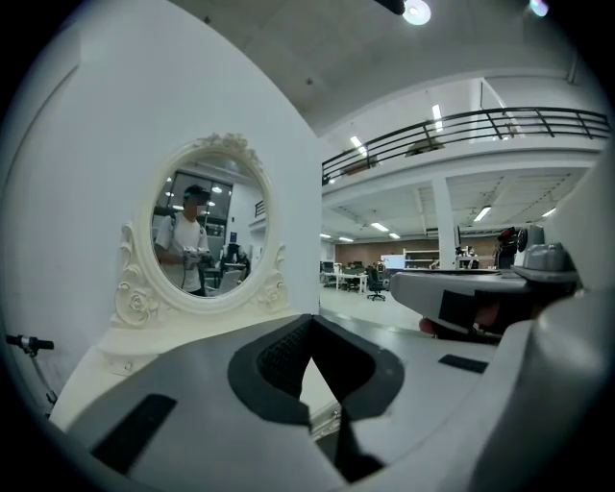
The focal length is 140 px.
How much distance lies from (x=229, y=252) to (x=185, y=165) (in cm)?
36.9

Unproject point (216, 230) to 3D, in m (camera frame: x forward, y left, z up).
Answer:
(0.511, 0.361, 0.052)

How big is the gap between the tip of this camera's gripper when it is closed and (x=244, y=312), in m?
0.538

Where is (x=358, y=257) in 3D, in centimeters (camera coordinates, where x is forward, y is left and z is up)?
(599.1, -212.9, -58.2)

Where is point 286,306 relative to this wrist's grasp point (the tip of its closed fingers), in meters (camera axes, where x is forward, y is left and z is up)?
(0.547, 0.114, -0.247)

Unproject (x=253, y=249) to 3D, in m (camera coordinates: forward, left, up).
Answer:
(0.611, 0.245, -0.026)

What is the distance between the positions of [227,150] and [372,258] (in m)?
6.323

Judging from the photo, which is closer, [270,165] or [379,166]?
[270,165]

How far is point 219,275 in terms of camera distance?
1.641 feet

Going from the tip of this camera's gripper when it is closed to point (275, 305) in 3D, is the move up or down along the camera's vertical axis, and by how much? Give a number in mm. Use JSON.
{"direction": "down", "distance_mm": 225}

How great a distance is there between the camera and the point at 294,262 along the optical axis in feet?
2.453

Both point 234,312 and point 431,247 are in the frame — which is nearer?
point 234,312

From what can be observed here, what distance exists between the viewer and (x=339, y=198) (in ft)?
10.433

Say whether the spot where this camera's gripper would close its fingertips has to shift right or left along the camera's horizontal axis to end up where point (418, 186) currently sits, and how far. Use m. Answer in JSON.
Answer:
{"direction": "right", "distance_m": 1.973}

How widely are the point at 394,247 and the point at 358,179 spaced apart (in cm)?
431.6

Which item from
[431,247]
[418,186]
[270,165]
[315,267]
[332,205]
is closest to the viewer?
[270,165]

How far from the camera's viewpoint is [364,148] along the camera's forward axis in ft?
10.214

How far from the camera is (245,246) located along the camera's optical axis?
59.0 cm

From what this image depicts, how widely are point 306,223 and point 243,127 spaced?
0.597m

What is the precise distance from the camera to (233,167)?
0.534 metres

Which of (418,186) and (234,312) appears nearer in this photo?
(234,312)

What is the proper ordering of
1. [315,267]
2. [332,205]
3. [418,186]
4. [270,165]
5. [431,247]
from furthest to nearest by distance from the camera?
1. [431,247]
2. [332,205]
3. [418,186]
4. [315,267]
5. [270,165]

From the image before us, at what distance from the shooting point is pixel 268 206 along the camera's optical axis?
63.4 centimetres

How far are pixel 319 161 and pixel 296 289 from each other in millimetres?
930

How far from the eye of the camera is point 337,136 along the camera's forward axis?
425.1cm

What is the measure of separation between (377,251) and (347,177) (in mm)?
4047

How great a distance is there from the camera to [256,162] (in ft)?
1.852
